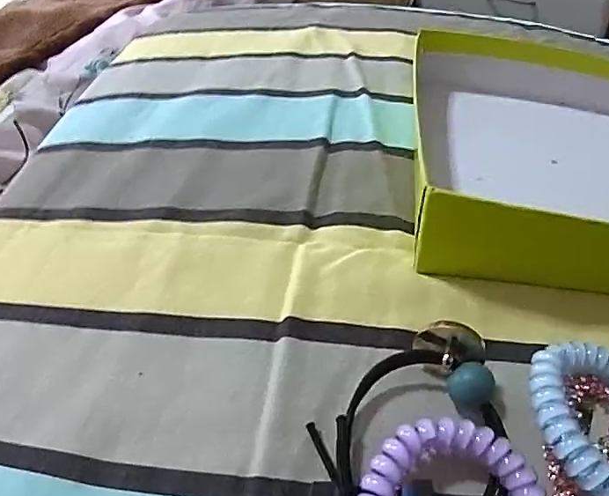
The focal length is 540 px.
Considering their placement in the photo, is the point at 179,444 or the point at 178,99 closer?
the point at 179,444

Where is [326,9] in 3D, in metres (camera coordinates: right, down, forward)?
(0.012, -0.183, 0.385)

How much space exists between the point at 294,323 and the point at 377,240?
0.047 metres

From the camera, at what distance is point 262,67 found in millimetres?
307

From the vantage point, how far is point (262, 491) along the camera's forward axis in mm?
127

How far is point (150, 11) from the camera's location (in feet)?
1.867

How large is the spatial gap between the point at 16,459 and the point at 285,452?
0.082 metres

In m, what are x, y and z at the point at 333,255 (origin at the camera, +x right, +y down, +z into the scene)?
(0.010, 0.003, 0.187)

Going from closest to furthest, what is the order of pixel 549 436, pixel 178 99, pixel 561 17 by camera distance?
pixel 549 436 < pixel 178 99 < pixel 561 17

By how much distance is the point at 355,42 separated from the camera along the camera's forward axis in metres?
0.332

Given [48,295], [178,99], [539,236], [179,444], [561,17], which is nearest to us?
[179,444]

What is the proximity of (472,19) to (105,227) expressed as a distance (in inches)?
12.12

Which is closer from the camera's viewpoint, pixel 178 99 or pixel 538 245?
pixel 538 245

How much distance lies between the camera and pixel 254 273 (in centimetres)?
18.3

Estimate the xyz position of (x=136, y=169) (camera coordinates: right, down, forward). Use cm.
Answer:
(-7.5, -3.7, 23.5)

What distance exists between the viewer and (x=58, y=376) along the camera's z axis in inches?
6.15

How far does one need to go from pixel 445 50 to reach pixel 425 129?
0.060m

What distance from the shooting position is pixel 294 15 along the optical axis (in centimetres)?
37.8

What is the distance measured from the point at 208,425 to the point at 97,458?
0.034m

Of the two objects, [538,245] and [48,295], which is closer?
[538,245]

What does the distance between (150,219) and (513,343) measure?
14.1cm

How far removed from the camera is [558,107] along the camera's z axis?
26.9cm

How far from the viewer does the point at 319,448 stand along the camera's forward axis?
0.440 feet
